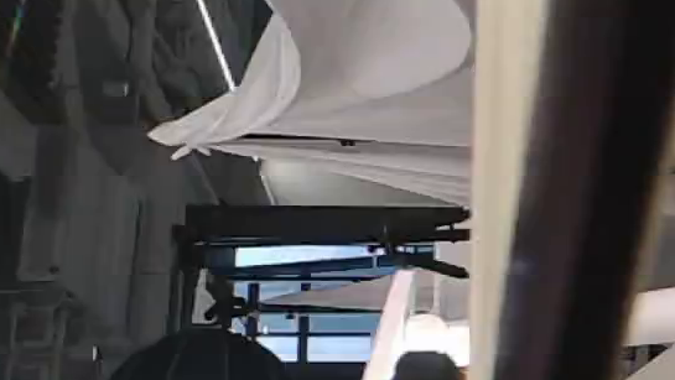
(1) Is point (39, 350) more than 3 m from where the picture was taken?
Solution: Yes.
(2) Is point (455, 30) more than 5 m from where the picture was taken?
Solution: No.
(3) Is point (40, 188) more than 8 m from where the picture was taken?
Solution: No.
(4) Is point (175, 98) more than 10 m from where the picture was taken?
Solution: No.
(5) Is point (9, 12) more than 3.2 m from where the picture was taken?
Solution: Yes.
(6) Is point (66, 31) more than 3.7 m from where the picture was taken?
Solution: Yes.
